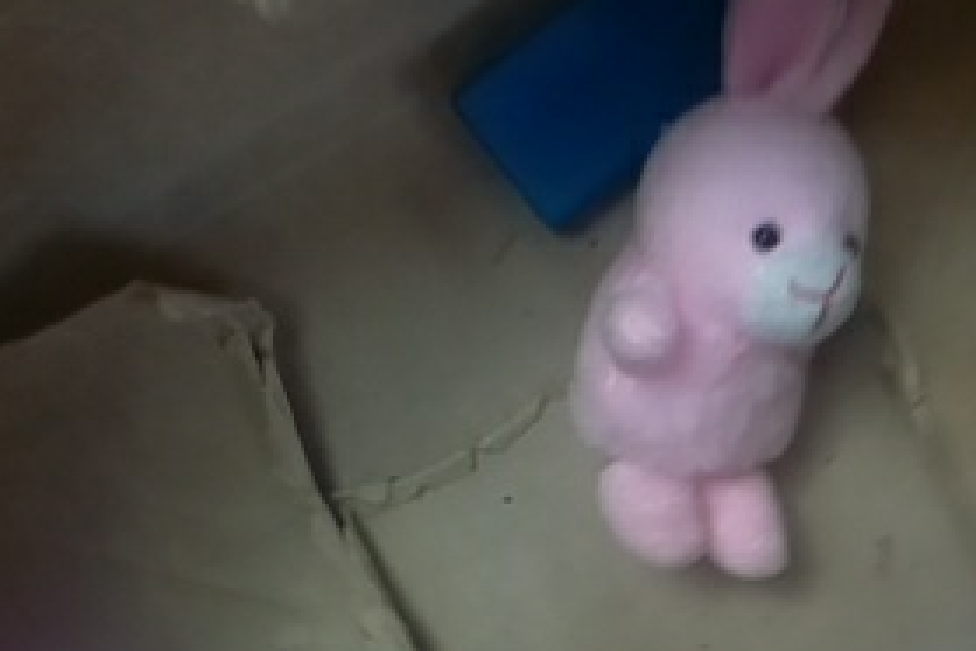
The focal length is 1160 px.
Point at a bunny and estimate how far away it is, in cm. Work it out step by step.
Pixel: (732, 278)
Endpoints: (634, 203), (857, 263)
Size in pixels = √((857 - 634)² + (263 - 203)²) = 231 px
True size ≈ 3.6 cm
Distance = focal length · true size / size in pixels = 1160 · 3.6 / 231 = 18.1 cm
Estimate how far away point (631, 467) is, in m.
0.194
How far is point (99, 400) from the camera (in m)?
0.211
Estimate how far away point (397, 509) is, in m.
0.219
